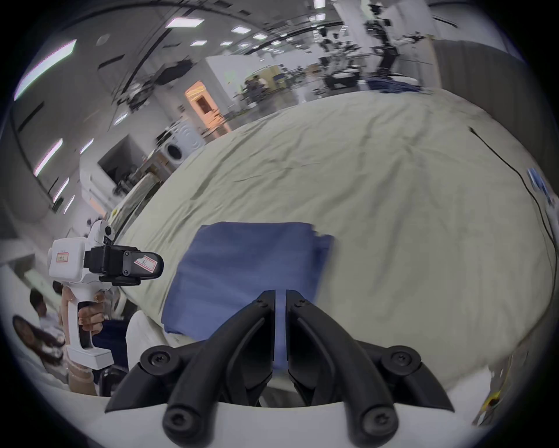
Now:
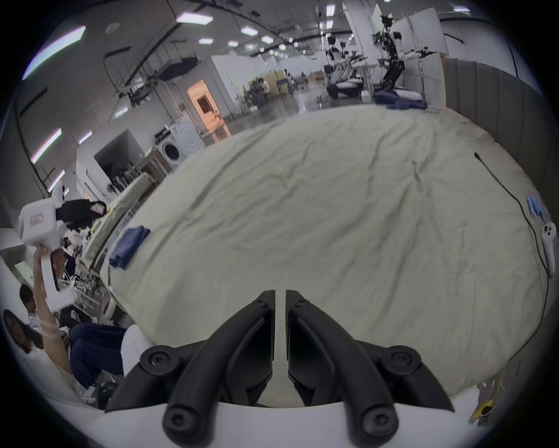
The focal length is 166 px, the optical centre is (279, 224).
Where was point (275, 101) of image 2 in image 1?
[274, 96]
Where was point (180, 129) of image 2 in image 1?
[181, 129]
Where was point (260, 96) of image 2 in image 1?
[257, 93]
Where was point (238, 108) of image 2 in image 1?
[237, 106]
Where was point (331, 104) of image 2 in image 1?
[328, 94]
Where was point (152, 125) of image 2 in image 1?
[153, 128]
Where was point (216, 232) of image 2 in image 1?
[216, 216]
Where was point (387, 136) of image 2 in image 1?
[380, 117]
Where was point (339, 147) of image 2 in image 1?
[332, 130]
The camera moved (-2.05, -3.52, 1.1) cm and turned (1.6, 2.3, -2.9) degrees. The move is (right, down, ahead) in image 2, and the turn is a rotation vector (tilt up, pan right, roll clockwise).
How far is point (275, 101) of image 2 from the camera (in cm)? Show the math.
Match in image 1: (274, 96)
Lens distortion: too large to triangulate
Depth by eye ≈ 531.5 cm
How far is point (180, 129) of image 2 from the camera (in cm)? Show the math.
Match in image 1: (181, 129)
Lens distortion: too large to triangulate
Depth by eye ≈ 222.2 cm
